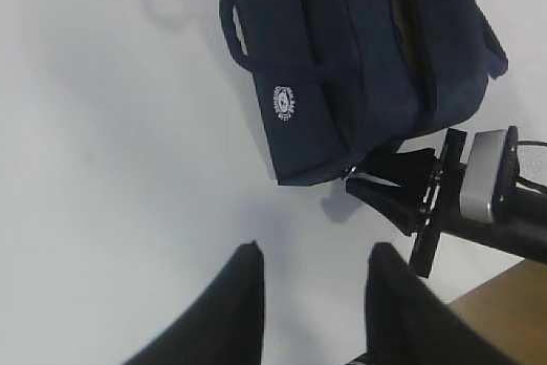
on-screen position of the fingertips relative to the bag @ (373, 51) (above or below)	below
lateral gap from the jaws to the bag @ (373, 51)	1.5 inches right
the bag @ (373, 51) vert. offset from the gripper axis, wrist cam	0.5 inches up
